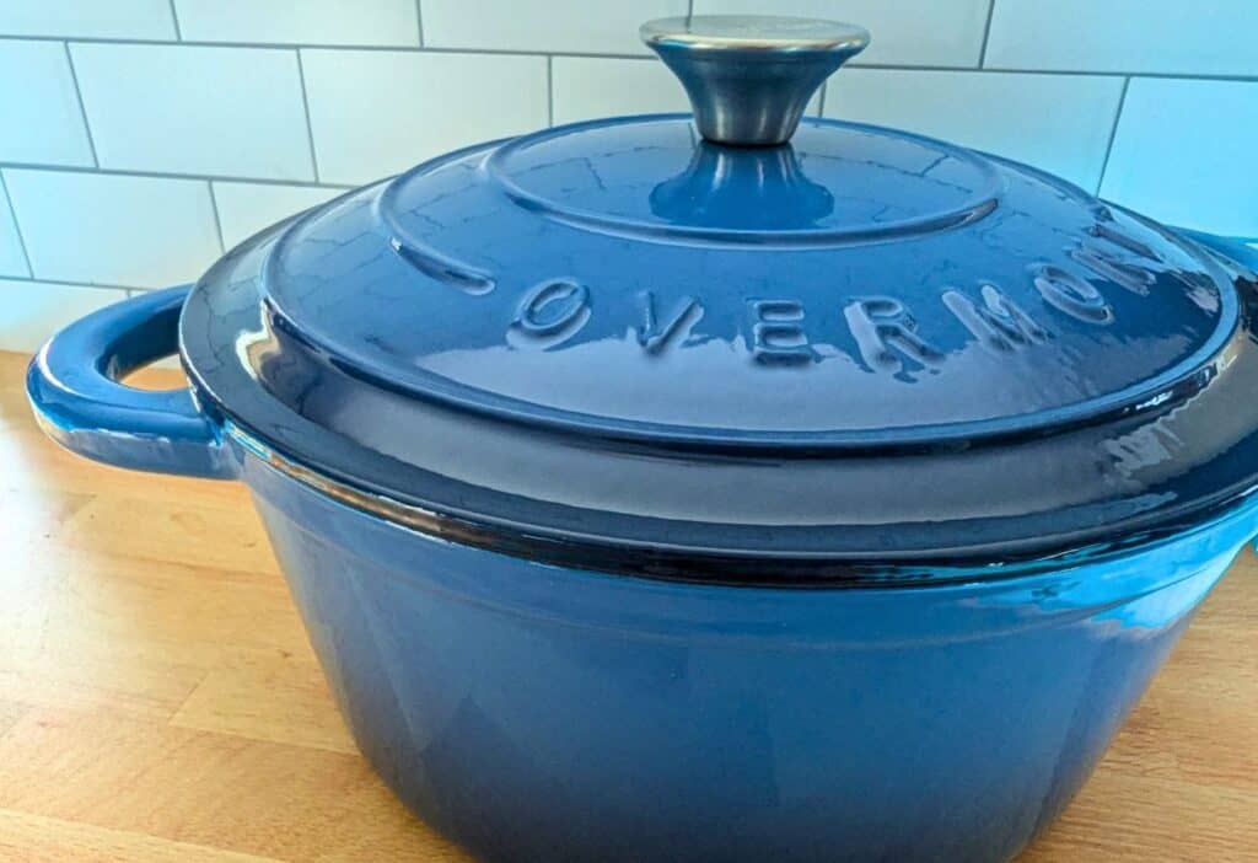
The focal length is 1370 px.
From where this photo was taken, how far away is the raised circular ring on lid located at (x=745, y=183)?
382 mm

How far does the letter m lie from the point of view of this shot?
332 mm

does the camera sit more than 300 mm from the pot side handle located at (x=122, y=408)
Yes

